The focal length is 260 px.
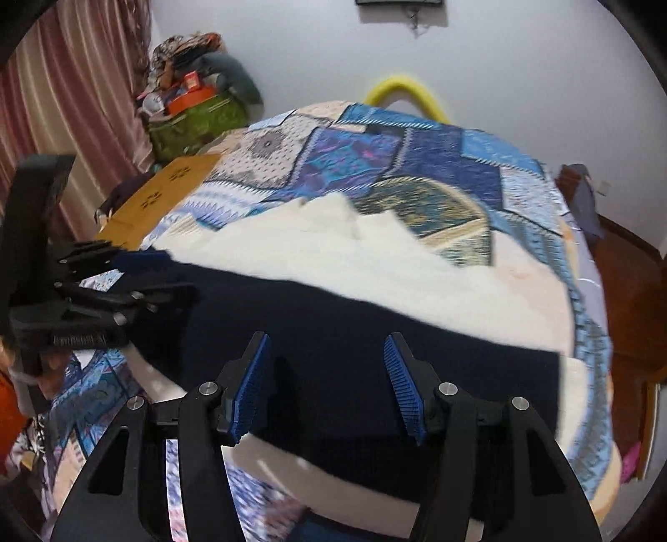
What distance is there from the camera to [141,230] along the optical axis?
1.727ft

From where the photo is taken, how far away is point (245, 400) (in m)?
0.075

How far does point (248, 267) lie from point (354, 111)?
581 mm

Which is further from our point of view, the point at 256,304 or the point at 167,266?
the point at 167,266

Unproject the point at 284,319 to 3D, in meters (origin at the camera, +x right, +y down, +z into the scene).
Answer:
(-0.026, 0.027, 0.157)

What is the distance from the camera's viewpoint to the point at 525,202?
334 mm

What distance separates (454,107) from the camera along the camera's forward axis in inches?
37.55

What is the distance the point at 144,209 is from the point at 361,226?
678 mm

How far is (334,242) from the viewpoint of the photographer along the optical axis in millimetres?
204

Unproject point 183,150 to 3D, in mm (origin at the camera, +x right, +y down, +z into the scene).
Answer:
(-890, -786, 1288)

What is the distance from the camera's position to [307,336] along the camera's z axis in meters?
0.148

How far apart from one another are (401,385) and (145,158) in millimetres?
1967

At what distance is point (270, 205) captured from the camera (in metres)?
0.394

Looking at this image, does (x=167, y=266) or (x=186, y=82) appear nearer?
(x=167, y=266)

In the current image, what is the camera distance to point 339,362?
5.34 inches

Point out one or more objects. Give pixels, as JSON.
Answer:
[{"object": "pink curtain", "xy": [62, 84]}]

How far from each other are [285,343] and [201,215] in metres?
0.424

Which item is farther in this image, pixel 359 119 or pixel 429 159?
pixel 359 119
